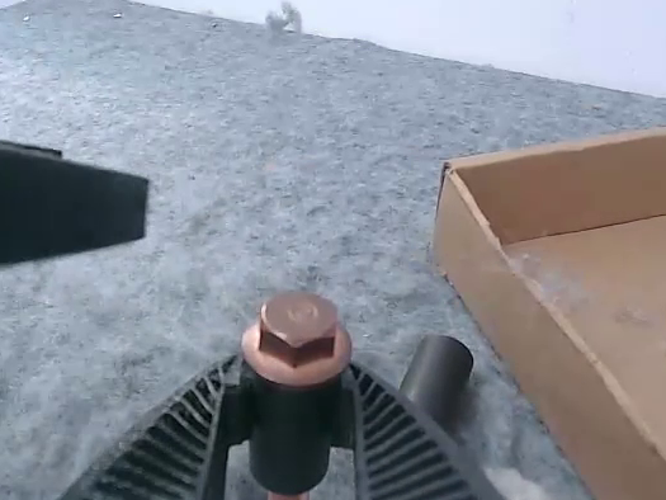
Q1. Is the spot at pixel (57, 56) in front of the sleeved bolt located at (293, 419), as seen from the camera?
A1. No

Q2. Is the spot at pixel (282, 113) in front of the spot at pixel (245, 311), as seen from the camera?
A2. No

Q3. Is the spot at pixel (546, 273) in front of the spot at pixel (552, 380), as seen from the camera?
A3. No

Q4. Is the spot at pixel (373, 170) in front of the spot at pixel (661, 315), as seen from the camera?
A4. No

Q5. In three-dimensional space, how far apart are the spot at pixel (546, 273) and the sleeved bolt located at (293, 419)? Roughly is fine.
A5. 0.15 m

